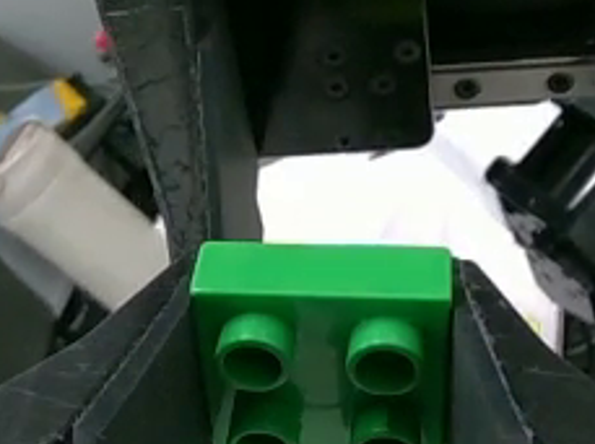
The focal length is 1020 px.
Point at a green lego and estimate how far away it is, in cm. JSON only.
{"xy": [326, 338], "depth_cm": 12.3}
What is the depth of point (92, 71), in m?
2.827
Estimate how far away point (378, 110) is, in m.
0.212
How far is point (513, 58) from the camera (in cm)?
21.2
